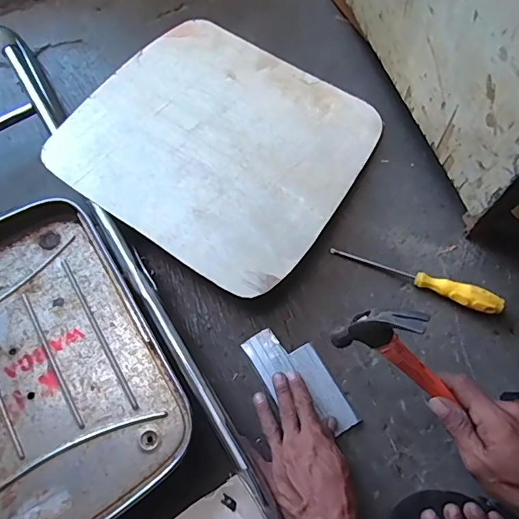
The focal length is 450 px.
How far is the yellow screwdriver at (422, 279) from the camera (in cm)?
58.7
